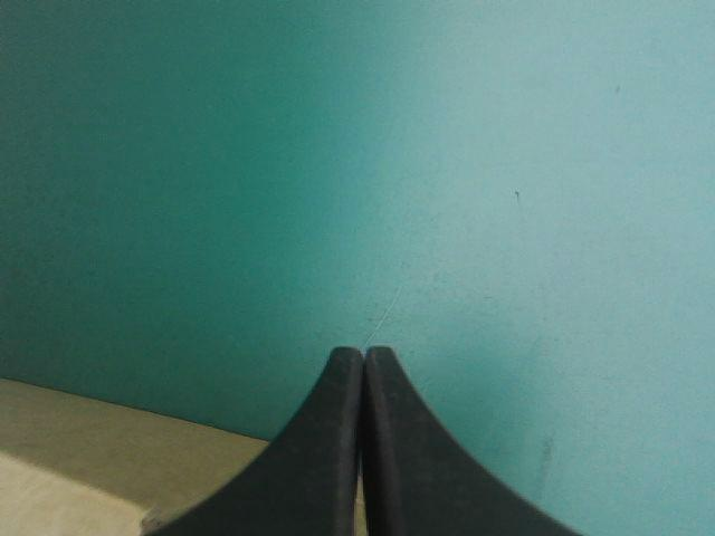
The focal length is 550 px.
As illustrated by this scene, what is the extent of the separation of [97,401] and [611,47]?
1.279 feet

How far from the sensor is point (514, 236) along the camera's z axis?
1.081 ft

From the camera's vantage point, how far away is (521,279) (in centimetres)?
32.4

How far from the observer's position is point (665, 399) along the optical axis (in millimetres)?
296

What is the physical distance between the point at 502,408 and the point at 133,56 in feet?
1.135

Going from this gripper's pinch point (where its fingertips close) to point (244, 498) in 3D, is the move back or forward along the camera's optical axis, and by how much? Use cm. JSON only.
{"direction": "back", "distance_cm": 5.6}

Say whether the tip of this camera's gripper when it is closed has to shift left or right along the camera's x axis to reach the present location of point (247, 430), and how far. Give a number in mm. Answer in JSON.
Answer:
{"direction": "left", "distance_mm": 67}

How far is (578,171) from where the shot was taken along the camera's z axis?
32.9cm

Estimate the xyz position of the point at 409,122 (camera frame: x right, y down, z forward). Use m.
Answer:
(0.034, -0.078, 0.357)

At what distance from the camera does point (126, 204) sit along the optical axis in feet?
1.251

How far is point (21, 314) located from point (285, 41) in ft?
0.847

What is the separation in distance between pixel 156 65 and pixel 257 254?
0.161m

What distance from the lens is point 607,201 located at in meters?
0.322

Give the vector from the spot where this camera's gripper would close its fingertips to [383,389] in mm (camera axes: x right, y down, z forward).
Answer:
(3, -6, -25)

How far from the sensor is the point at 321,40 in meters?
0.380

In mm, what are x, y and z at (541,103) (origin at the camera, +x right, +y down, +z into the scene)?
(114, -86, 342)

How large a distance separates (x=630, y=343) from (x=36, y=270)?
0.379 meters

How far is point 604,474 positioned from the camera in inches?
11.62

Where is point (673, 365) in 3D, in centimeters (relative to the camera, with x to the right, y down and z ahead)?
(17.0, 6.6, 29.9)

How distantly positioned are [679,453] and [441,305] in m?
0.144

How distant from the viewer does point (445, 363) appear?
32.4 cm

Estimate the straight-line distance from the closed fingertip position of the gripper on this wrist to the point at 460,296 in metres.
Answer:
0.216
